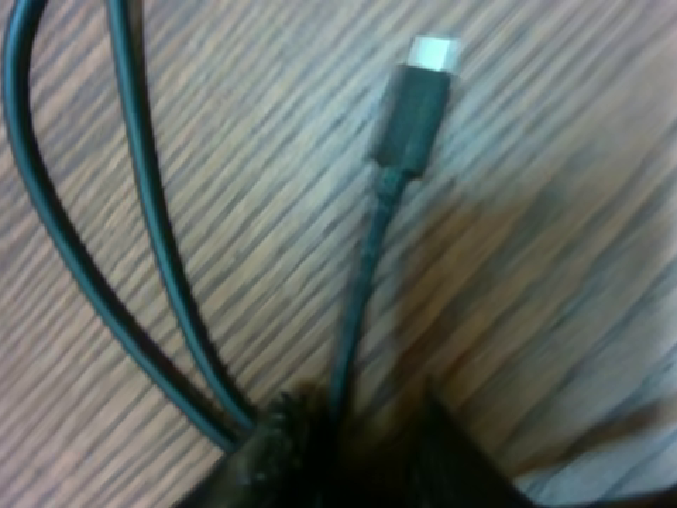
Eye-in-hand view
<question>I want to know how far the spot at x=334, y=318 is from the camera.</question>
<answer>approximately 4.0 in</answer>
<question>Let me know the depth of the spot at x=553, y=124.</question>
<answer>approximately 3.5 in</answer>
<question>What distance is the spot at x=172, y=31 from the camera at?</question>
<answer>approximately 4.2 in</answer>
<question>Identify whichever of the spot at x=670, y=254 and the spot at x=174, y=395 lies farther from the camera.</question>
<answer>the spot at x=174, y=395</answer>
<question>Estimate the camera's range to the spot at x=673, y=381.</question>
<answer>approximately 3.4 in</answer>
<question>Camera distance of the spot at x=384, y=239?</question>
<answer>approximately 3.8 in</answer>
